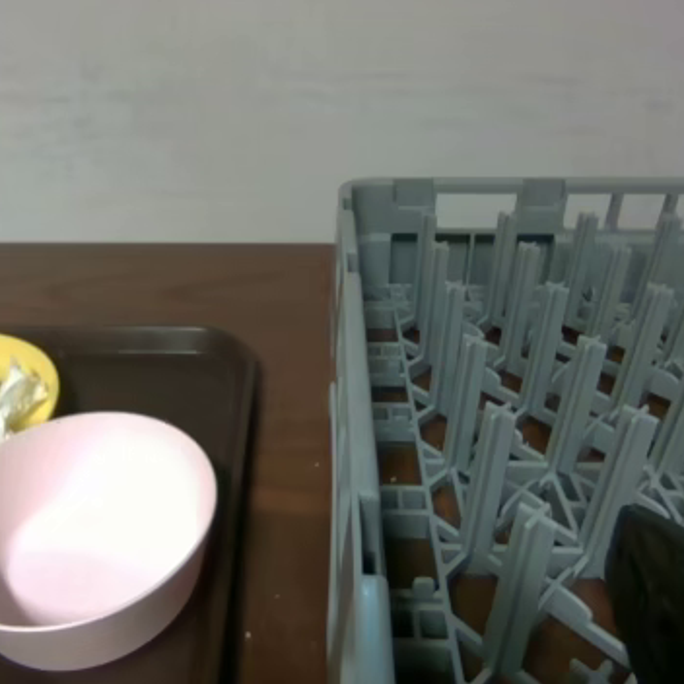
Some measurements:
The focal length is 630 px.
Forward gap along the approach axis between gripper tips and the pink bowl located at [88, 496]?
Counting only the direction the gripper points, the pink bowl is ahead of the jaw tips by 17.4 cm.

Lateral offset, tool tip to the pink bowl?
I need to move sideways to line up with the pink bowl, and the move is 9.6 cm to the left.

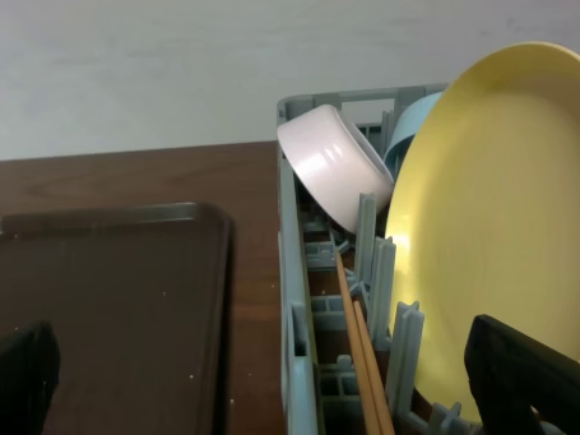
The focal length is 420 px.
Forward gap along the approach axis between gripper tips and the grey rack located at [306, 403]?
Counting only the direction the gripper points, the grey rack is ahead of the jaw tips by 3.7 cm.

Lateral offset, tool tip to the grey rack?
I need to move sideways to line up with the grey rack, and the move is 2.0 cm to the right.

